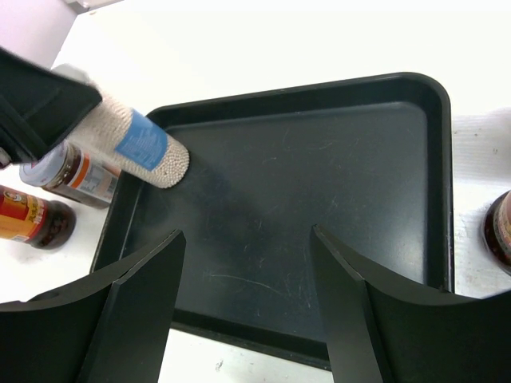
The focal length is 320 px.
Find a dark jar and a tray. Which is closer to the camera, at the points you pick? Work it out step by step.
Dark jar: pixel (40, 223), depth ~ 38.0 cm
Tray: pixel (348, 155), depth ~ 28.6 cm
Comparison: 28.6 < 38.0
Answer: tray
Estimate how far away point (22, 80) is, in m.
0.195
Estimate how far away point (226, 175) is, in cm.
33.8
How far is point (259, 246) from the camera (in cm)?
29.3
